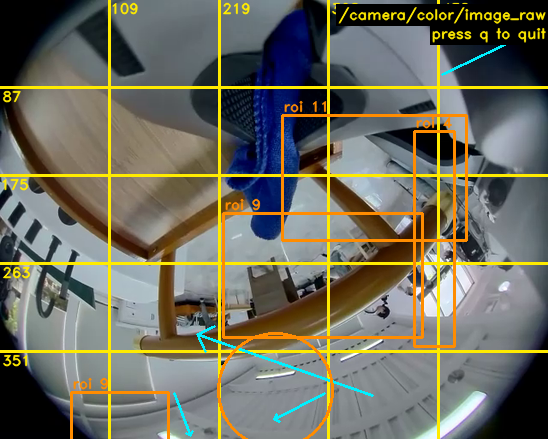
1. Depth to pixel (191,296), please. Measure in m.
2.26 metres.
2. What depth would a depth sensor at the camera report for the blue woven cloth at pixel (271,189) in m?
0.10 metres.
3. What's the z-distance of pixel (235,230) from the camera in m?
1.19 metres.
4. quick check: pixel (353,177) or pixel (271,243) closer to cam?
Pixel (353,177).
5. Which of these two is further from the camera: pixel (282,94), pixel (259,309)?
Pixel (259,309).
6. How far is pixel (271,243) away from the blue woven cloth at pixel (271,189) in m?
1.52 metres.
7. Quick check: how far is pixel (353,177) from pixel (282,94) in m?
1.38 metres.
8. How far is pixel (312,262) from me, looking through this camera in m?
2.65 metres.
